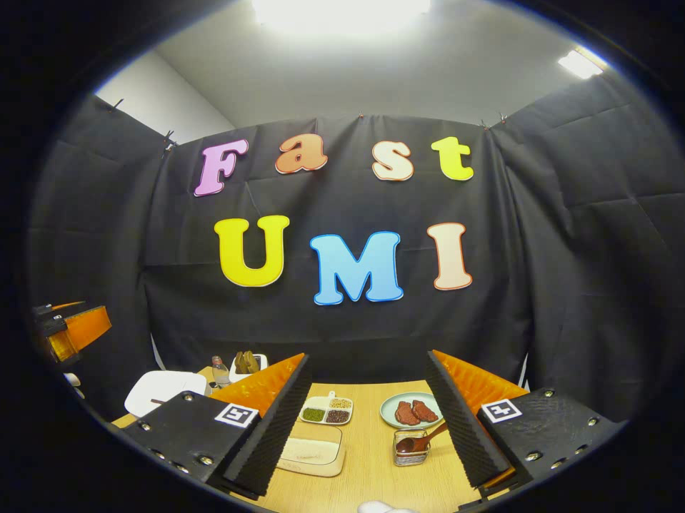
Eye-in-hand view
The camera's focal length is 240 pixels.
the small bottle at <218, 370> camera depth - 548 millimetres.
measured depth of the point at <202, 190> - 925 millimetres.
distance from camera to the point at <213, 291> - 895 millimetres.
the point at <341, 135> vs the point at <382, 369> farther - The point at <341, 135>.
